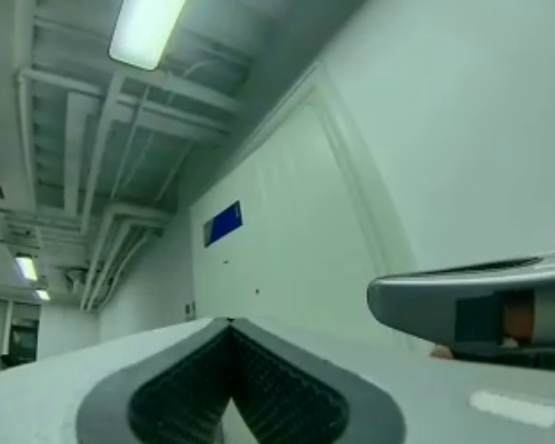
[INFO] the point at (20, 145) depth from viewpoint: 0.99 m
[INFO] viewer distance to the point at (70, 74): 0.94 m
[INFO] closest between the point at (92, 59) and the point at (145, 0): the point at (145, 0)
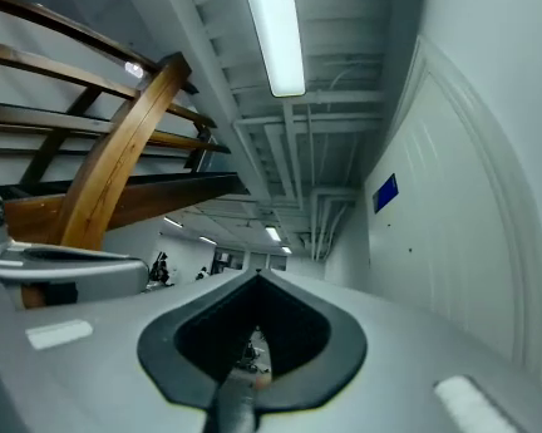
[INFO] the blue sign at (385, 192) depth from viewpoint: 0.91 m
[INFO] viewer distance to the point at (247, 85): 1.11 m
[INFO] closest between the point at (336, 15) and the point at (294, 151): the point at (336, 15)
